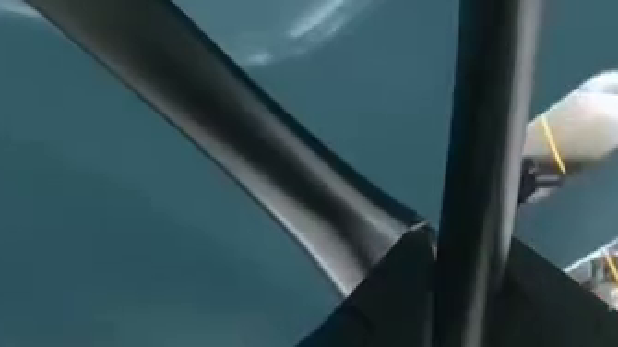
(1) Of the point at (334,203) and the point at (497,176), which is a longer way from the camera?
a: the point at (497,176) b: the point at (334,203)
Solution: b
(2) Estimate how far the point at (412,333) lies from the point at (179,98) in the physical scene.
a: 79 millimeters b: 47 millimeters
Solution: b
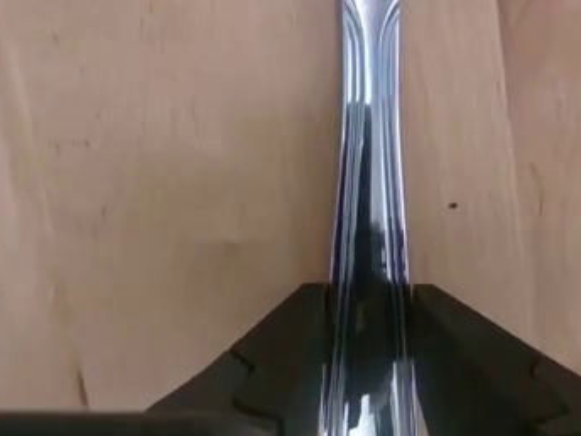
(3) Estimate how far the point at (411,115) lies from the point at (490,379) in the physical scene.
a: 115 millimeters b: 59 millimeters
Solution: b
